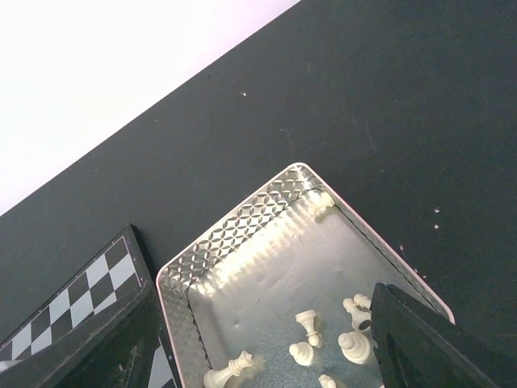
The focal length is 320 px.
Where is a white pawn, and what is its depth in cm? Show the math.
Pixel: (304, 318)
Opposite edges: (304, 311), (315, 346)
Apparent size = sqrt((315 - 304)^2 + (346 - 311)^2) = 37 px
Real size: about 2.6 cm
Distance from the camera = focal length * real size / apparent size = 320 * 2.6 / 37 = 22.5 cm
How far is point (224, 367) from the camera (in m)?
0.26
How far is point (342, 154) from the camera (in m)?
0.32
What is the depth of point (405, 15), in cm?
38.5
